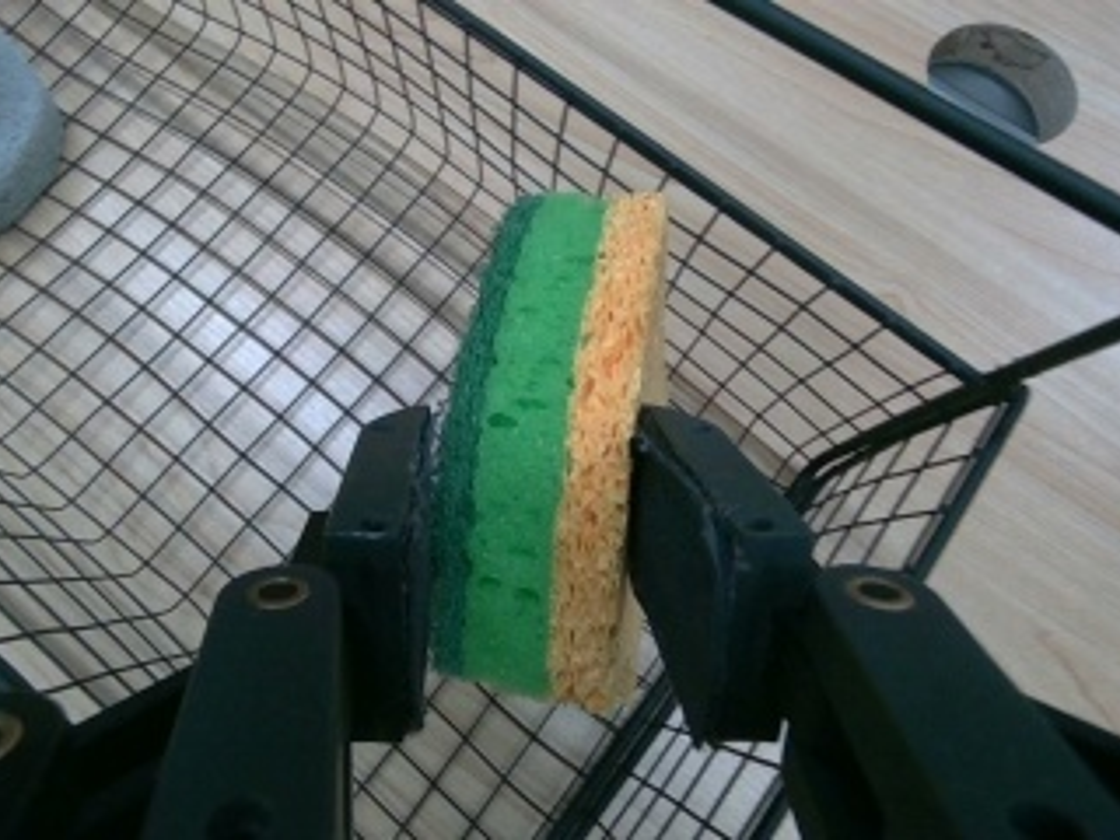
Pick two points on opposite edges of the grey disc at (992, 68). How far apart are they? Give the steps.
Actual size ≈ 4.9 cm
Endpoints: (939, 42), (1076, 111)
Size in the image = sqrt((1076 - 939)^2 + (111 - 42)^2) = 153 px
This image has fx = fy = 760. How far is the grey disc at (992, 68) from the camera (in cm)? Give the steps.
Distance = focal length * actual size / size in the image = 760 * 4.9 / 153 = 24.3 cm
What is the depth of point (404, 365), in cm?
21.2
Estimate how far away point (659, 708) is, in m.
0.19
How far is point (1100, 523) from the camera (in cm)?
20.6
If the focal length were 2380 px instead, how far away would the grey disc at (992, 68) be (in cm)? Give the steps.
Distance = focal length * actual size / size in the image = 2380 * 4.9 / 153 = 76.2 cm
